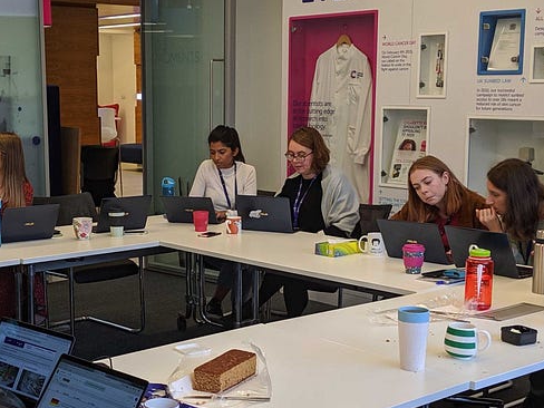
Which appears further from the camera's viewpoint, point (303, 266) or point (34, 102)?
point (34, 102)

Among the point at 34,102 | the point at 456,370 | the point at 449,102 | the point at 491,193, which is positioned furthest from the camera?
the point at 34,102

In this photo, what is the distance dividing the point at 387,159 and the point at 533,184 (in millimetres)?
2091

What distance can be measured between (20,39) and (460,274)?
13.9 ft

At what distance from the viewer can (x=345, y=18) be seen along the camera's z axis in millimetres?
6112

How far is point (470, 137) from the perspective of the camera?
5.41 metres

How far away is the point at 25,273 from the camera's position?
4580mm

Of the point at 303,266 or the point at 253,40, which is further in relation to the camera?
the point at 253,40

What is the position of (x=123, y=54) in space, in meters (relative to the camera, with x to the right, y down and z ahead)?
(-2.81, -2.83, 15.58)

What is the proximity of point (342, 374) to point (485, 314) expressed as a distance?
88cm

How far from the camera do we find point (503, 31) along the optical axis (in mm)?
5222

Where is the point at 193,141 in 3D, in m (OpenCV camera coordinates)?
(-0.67, -0.54, 7.13)

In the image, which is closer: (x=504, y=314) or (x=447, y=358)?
(x=447, y=358)

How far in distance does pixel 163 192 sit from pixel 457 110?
2.72 metres

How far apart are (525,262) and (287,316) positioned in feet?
6.14

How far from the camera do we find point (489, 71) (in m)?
5.23

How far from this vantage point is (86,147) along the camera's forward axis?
30.5ft

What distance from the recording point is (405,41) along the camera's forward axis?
568cm

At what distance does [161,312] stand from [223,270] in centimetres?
105

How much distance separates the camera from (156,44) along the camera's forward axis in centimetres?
729

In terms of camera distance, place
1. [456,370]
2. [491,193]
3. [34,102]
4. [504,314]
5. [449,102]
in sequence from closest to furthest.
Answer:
[456,370], [504,314], [491,193], [449,102], [34,102]

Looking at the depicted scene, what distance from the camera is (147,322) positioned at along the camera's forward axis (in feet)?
19.4

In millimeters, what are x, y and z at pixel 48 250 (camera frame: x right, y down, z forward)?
(-1159, 240, 4313)
